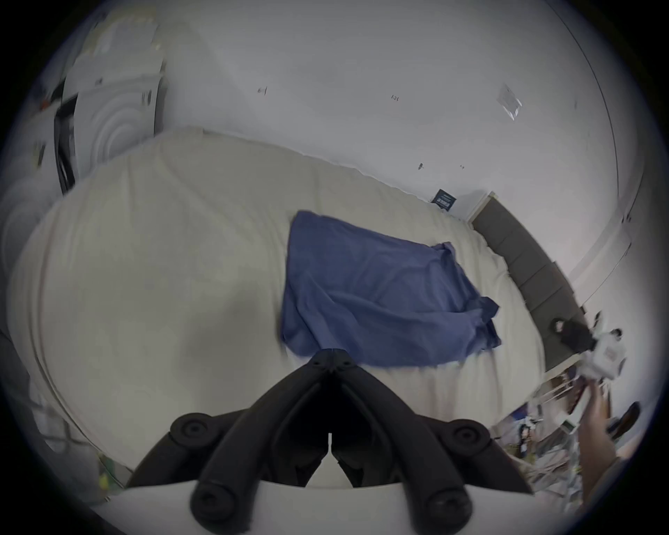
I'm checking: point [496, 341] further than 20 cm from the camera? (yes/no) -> Yes.
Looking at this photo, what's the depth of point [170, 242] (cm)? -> 27.1
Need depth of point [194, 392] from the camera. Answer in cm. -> 16.5
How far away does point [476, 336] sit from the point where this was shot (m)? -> 0.429
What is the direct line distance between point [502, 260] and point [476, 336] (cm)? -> 77.6
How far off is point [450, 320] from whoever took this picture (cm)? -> 42.6
